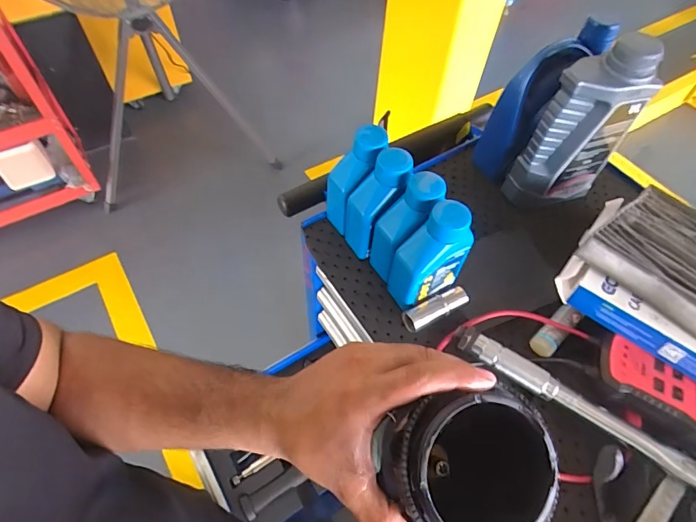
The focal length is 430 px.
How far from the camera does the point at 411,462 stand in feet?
0.825

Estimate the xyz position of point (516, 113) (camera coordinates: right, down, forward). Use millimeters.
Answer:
(235, -206, 609)

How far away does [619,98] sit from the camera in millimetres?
503

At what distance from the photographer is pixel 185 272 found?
6.418 feet

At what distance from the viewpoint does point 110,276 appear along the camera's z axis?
67.58 inches

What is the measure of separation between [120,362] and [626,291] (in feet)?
1.685

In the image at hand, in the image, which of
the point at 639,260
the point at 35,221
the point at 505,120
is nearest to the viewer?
the point at 639,260

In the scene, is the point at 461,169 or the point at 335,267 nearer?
the point at 335,267

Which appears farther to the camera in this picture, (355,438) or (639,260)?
(639,260)

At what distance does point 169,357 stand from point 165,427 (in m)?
0.062

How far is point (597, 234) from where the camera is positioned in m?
0.489

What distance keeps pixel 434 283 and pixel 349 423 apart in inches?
10.23

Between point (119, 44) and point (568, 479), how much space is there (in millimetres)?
1965

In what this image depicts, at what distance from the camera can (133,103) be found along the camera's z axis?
2301 mm

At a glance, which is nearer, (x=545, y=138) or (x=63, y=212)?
(x=545, y=138)

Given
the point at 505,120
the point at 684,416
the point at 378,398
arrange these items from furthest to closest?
1. the point at 505,120
2. the point at 684,416
3. the point at 378,398

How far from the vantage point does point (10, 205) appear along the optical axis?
1.728 meters

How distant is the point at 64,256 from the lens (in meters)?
1.858

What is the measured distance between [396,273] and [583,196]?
1.156 feet

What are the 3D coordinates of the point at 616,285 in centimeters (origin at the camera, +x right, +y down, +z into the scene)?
(29.8, 2.8, 48.5)

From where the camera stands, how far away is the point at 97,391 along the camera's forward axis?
33.9cm

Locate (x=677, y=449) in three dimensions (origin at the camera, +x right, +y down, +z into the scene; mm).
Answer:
(330, 189, 439)

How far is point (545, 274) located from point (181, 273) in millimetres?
1690
